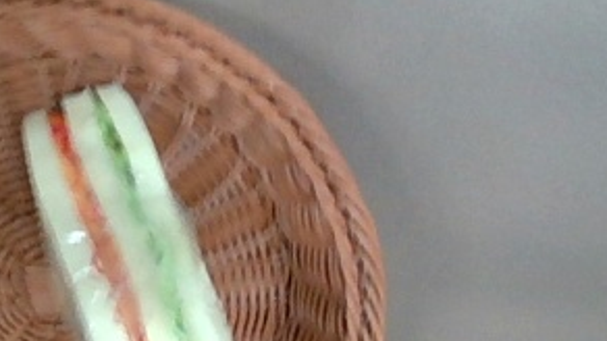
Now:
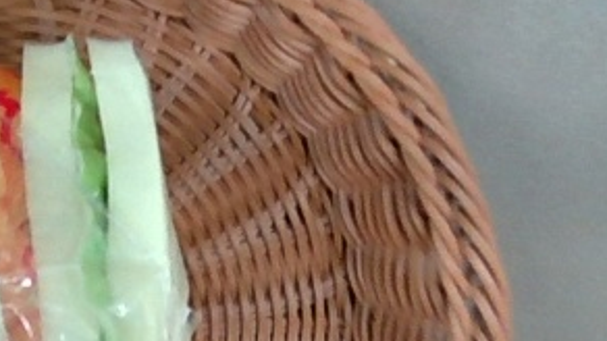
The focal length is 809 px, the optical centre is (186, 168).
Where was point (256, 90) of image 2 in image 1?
[194, 109]
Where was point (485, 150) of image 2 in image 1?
[361, 125]
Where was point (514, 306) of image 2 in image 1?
[401, 230]
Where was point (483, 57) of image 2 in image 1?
[348, 61]
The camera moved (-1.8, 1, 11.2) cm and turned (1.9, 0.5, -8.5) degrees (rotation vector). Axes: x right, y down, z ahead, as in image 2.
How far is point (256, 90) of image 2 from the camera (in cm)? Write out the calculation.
Same point in image 1: (194, 109)
Lens distortion: small
Without the rotation = (194, 109) rotated by (-1.9, -0.5, 8.5) degrees = (194, 137)
Shift in x = 194 - 256 = -62 px
Pixels from centre = 194 - 186 = 8 px
Depth = (focal length * move right - pixels from centre * move ahead) / shift = (809 * (-1.8) - 8 * 11.2) / (-62) = (-1456.2 - 89.6) / (-62) = -1545.8 / (-62) = 24.9 cm
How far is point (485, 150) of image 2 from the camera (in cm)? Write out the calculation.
Same point in image 1: (361, 125)
Lens distortion: small
Without the rotation = (361, 125) rotated by (-1.9, -0.5, 8.5) degrees = (356, 178)
Shift in x = 356 - 485 = -129 px
Pixels from centre = 356 - 186 = 170 px
Depth = (focal length * move right - pixels from centre * move ahead) / shift = (809 * (-1.8) - 170 * 11.2) / (-129) = (-1456.2 - 1904) / (-129) = -3360.2 / (-129) = 26.0 cm
